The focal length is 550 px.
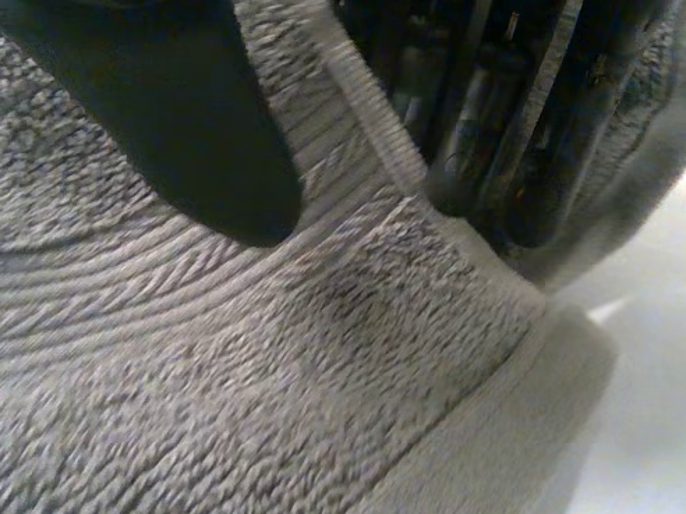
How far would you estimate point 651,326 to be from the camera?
0.314 meters

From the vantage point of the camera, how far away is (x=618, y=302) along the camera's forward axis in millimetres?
338

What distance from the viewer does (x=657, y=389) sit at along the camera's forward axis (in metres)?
0.285

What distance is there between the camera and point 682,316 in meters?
0.310
